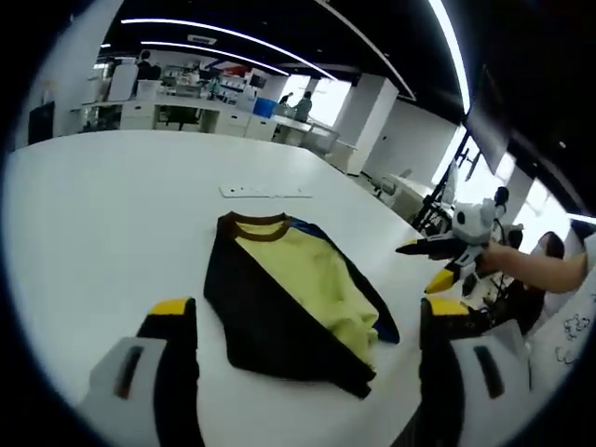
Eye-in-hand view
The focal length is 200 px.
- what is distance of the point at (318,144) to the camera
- approx. 273.4 centimetres
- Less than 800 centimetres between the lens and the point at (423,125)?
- yes
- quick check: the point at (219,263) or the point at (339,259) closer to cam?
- the point at (219,263)
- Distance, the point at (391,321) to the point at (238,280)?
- approx. 25.0 centimetres
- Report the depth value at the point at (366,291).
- approx. 29.4 centimetres
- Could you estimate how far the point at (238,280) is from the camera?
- approx. 24.3 centimetres
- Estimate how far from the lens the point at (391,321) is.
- approx. 27.2 centimetres
